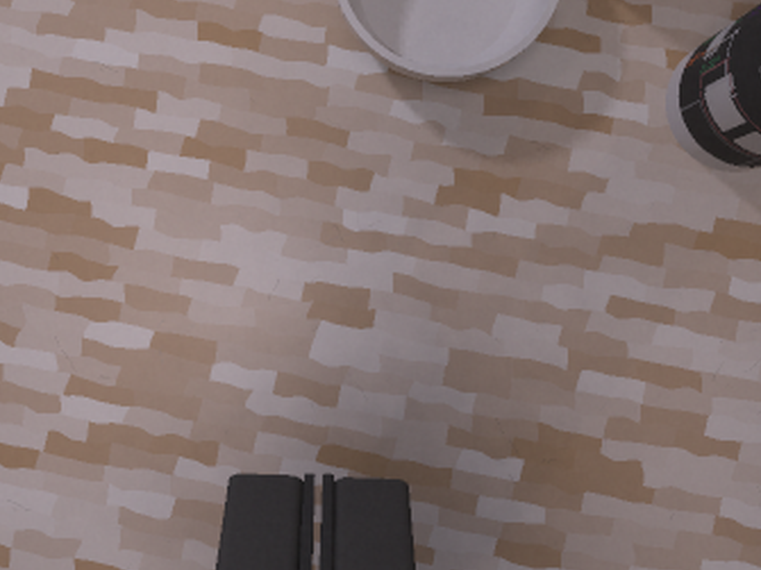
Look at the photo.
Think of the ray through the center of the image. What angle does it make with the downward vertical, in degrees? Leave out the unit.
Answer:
4
